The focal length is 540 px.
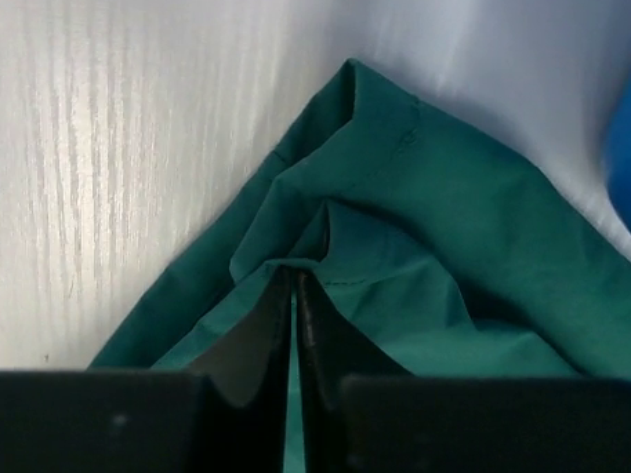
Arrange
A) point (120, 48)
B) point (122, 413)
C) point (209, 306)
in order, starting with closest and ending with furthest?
point (122, 413), point (120, 48), point (209, 306)

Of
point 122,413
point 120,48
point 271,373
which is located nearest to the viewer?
point 122,413

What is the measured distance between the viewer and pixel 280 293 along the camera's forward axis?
124 millimetres

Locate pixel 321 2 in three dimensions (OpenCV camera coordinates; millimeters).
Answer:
(1, -60, 135)

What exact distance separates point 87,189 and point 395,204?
0.088m

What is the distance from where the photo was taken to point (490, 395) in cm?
3.5

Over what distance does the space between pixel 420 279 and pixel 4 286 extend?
0.421 ft

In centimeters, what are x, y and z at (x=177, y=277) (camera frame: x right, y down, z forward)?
(-4.2, 1.3, 16.5)

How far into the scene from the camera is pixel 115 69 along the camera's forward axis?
0.140 meters

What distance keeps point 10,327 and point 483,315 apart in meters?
0.152

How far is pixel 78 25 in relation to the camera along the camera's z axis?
13.4 cm

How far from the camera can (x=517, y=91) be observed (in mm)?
148

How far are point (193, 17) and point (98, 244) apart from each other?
74mm

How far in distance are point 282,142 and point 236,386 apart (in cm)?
8.6

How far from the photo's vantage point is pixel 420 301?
160mm

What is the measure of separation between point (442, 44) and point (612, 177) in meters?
0.058

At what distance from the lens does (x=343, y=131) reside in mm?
138

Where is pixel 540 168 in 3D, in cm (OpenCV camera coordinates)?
(6.6, -2.0, 16.0)

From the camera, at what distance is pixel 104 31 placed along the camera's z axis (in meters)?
0.135

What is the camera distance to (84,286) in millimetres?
170

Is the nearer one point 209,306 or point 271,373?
point 271,373

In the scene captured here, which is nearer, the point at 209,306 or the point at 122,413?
the point at 122,413
